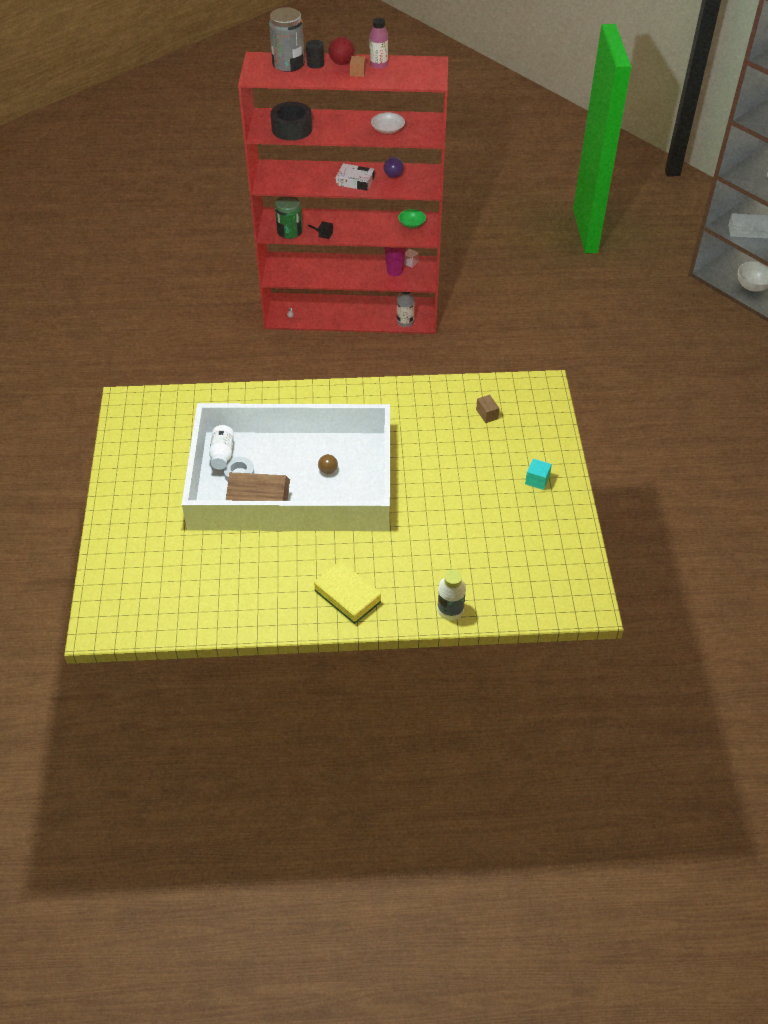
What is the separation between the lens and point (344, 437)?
228.4cm

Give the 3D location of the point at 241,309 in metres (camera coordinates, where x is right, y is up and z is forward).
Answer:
(-0.446, 0.634, 3.562)

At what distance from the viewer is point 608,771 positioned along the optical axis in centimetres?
256.0

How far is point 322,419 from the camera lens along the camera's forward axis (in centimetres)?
226.2

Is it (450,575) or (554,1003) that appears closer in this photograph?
(450,575)

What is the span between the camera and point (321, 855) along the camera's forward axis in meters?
2.434

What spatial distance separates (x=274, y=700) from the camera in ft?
8.776

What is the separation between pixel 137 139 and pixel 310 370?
4.586ft

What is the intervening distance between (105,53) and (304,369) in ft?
6.025

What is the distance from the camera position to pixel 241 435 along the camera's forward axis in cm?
228.7

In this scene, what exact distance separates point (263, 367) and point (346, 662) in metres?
1.063

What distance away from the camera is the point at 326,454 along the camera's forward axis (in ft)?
7.238

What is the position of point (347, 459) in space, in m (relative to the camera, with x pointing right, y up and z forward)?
(-0.072, 0.104, 2.246)

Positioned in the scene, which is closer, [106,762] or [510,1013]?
[510,1013]

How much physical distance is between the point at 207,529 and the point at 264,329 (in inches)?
58.80

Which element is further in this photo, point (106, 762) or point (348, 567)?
point (106, 762)

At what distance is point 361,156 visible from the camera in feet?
13.433
